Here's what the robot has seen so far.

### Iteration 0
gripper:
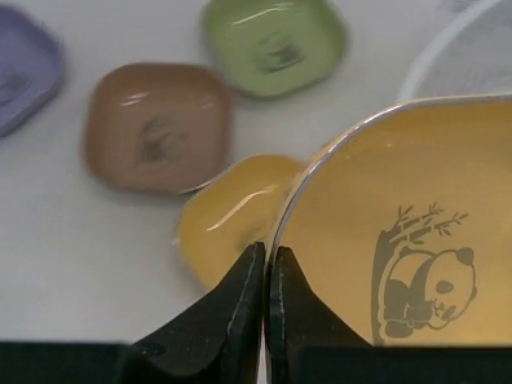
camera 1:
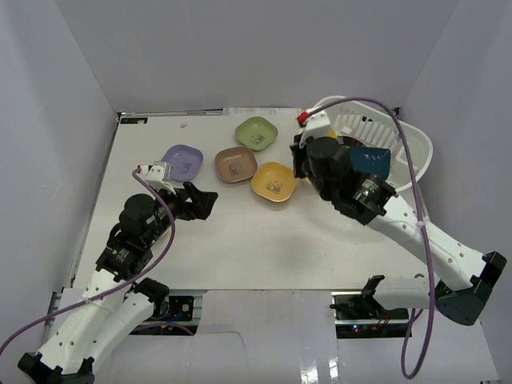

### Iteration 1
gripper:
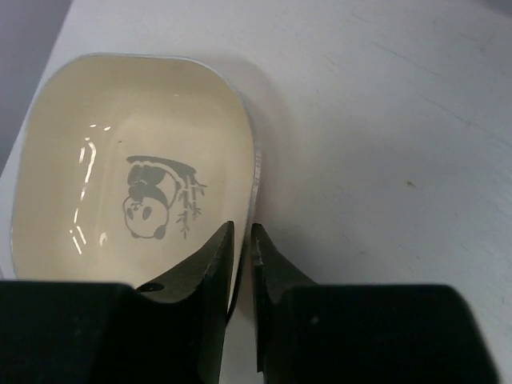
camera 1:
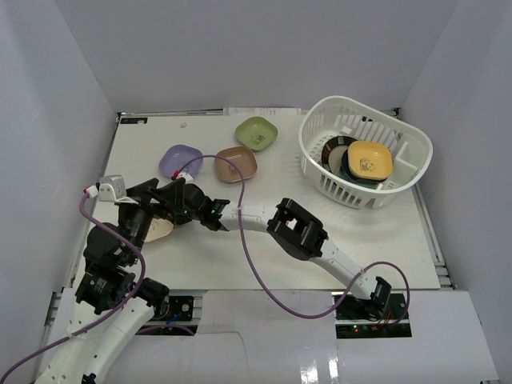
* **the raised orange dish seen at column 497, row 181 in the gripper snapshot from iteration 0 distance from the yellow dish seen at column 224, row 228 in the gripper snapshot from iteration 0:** 12.5 inches
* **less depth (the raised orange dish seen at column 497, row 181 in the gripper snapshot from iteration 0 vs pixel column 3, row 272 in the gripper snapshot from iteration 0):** the raised orange dish seen at column 497, row 181 in the gripper snapshot from iteration 0
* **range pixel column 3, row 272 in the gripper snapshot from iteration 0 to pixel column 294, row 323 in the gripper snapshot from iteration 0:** 18.5 inches
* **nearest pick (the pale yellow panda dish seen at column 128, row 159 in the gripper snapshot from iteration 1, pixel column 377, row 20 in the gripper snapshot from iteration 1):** pixel column 377, row 20 in the gripper snapshot from iteration 1
